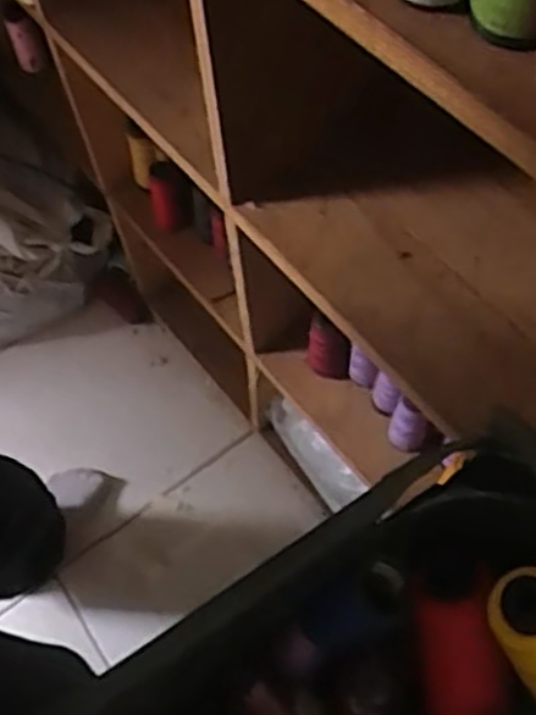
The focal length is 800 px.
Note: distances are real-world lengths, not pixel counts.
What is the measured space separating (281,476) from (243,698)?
674mm

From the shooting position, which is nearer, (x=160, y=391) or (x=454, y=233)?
(x=454, y=233)

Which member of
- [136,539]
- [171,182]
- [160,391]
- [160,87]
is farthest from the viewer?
[160,391]

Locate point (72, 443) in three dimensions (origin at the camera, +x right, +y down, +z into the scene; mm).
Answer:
(-319, 139, 1321)

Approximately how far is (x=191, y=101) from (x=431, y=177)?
28.3cm

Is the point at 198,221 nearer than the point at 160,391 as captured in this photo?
Yes

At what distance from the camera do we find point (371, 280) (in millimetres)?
688

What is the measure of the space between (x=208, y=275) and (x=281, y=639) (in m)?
0.549

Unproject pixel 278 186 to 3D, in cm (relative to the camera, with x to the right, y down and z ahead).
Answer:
(1.0, -16.2, 74.3)

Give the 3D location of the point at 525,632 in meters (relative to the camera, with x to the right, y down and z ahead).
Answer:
(0.138, 0.146, 0.440)

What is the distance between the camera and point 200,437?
1320mm

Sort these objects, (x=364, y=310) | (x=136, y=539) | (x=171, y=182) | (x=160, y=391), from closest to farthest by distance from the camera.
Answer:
(x=364, y=310) → (x=171, y=182) → (x=136, y=539) → (x=160, y=391)

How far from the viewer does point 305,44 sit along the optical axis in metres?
0.581

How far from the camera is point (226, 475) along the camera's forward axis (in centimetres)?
128.5

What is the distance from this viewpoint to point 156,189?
3.487 feet

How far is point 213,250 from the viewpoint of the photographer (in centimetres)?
104.6

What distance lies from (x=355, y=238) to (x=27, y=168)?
2.363 feet

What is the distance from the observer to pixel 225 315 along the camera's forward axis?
3.430 feet

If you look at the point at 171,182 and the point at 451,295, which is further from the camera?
the point at 171,182

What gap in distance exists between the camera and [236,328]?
1.043 m

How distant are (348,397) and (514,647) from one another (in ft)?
1.774

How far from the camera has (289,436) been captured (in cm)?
112.0

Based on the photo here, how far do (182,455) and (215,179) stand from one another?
2.189 ft
